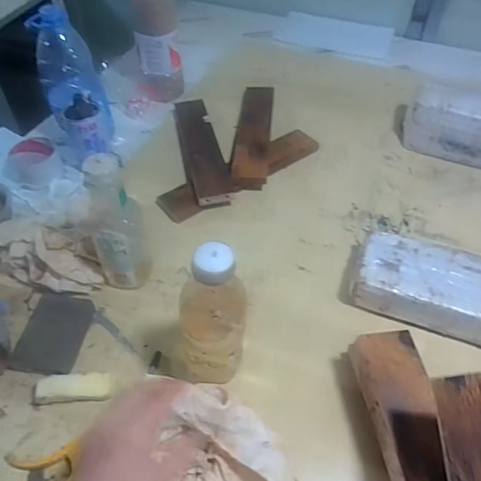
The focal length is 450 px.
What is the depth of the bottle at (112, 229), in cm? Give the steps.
Edges: (104, 153), (130, 289)
Real size: about 17.5 cm
Apparent size = sqrt((130 - 104)^2 + (289 - 153)^2) = 138 px
Distance = focal length * real size / apparent size = 450 * 17.5 / 138 = 57.1 cm
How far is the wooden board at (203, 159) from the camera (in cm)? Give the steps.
Edges: (191, 100), (215, 206)
Real size: about 19.4 cm
Apparent size = sqrt((215 - 191)^2 + (206 - 100)^2) = 109 px
Distance = focal length * real size / apparent size = 450 * 19.4 / 109 = 80.1 cm
